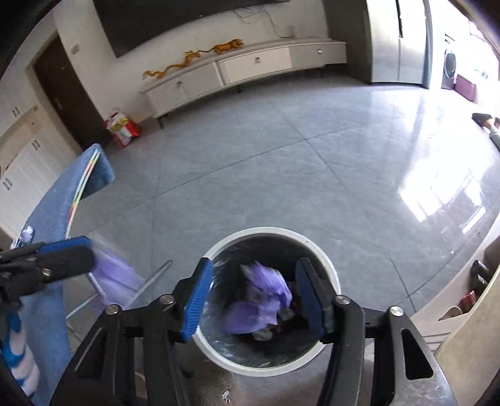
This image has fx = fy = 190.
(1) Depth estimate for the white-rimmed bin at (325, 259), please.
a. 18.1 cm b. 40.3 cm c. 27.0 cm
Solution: c
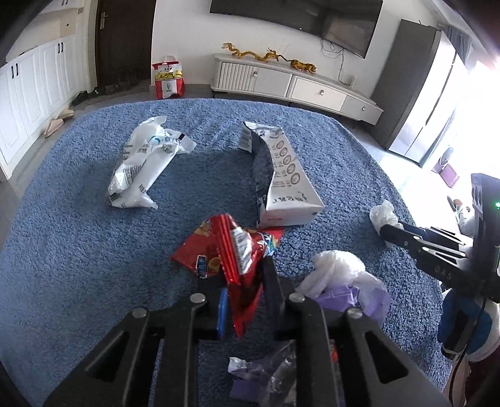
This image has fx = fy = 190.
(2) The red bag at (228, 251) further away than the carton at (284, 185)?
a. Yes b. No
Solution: b
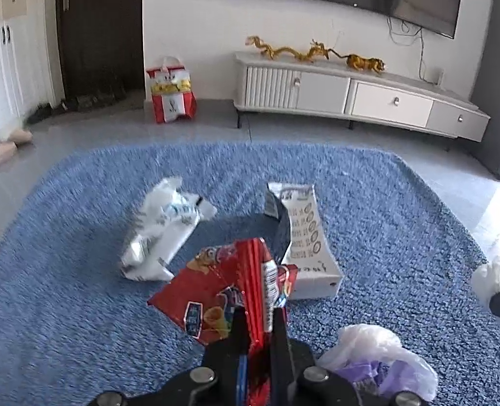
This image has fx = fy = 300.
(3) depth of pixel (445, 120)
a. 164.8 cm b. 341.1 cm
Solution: a
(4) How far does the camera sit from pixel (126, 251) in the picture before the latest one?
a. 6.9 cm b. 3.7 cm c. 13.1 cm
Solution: c
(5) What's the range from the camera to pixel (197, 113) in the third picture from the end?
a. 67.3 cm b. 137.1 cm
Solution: b
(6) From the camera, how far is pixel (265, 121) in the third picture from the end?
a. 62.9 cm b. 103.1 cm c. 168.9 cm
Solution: b
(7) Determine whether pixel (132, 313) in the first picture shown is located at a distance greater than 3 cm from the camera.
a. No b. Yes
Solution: b
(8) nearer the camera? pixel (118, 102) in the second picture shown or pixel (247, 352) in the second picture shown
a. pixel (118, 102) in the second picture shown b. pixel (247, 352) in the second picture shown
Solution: b
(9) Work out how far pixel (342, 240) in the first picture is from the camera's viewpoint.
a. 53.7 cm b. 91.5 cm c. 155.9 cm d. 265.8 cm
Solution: a
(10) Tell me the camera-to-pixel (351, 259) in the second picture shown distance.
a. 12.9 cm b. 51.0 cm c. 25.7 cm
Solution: a
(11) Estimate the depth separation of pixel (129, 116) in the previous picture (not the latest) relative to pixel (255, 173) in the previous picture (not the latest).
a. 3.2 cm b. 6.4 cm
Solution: b
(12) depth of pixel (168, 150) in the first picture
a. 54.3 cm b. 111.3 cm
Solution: b
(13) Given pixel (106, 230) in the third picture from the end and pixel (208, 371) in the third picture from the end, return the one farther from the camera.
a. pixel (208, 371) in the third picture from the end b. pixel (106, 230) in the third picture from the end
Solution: b
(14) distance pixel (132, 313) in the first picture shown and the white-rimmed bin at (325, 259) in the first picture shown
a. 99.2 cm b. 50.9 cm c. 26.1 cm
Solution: c
